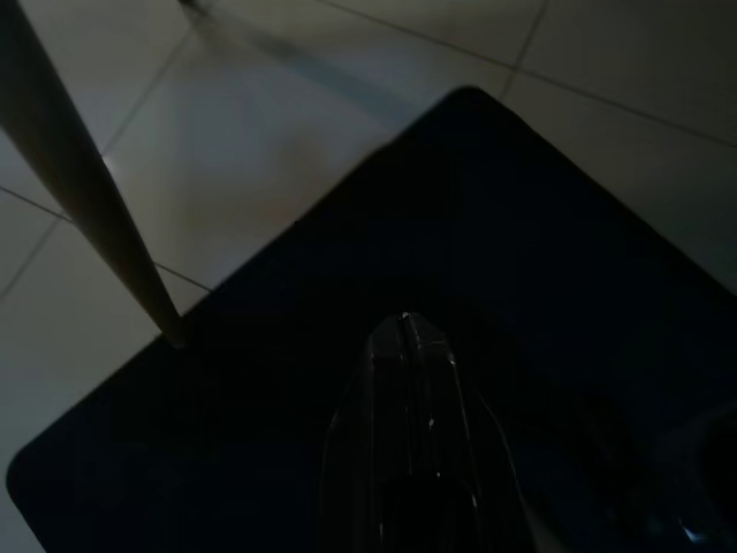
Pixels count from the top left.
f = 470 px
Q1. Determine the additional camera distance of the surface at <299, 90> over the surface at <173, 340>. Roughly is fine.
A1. 0.19 m

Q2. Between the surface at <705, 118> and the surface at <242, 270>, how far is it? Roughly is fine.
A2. 0.87 m

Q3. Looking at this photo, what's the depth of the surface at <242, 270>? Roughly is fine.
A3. 0.78 m

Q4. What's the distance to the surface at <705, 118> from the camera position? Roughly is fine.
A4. 0.85 m

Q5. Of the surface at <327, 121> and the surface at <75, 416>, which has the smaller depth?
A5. The surface at <75, 416>

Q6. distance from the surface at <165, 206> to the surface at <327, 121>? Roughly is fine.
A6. 0.33 m

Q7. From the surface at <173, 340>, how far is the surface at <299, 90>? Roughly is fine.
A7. 0.51 m

